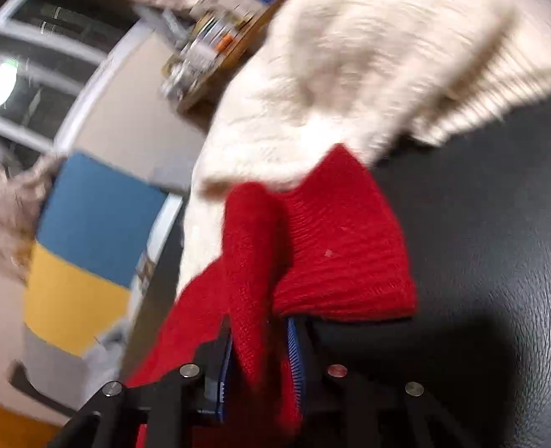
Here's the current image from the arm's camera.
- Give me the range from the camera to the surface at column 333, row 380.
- About 2.6 in.
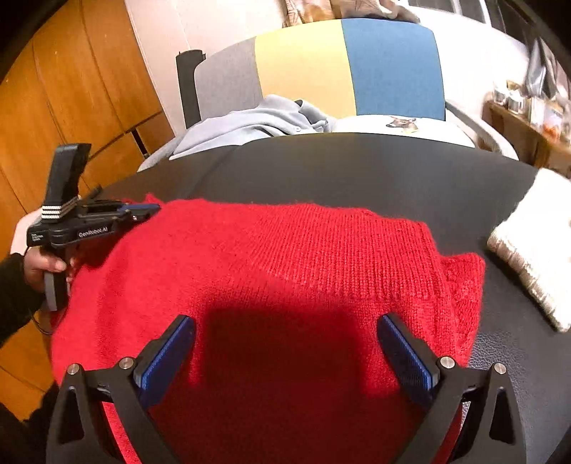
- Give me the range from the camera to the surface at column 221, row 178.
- About 13.0 in.
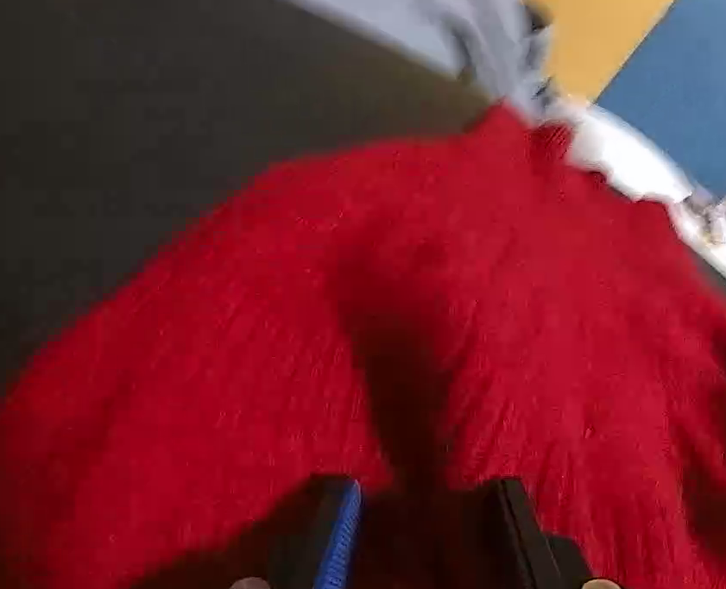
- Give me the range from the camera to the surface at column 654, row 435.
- About 6.5 in.
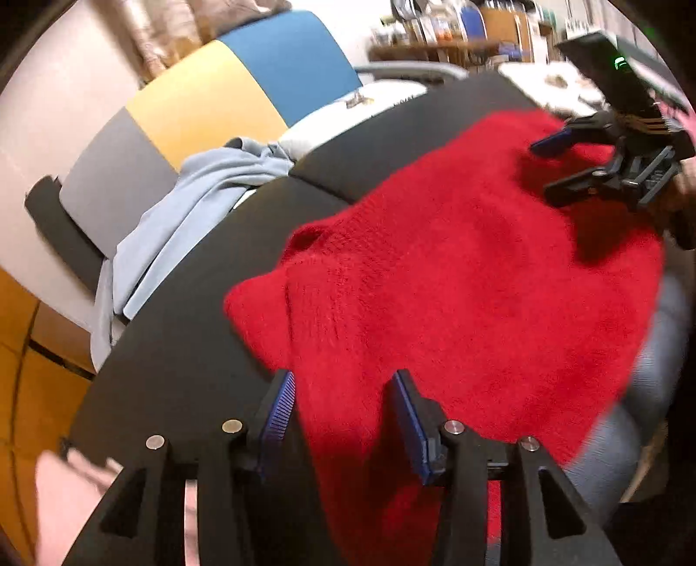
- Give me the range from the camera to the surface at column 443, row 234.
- About 6.4 in.
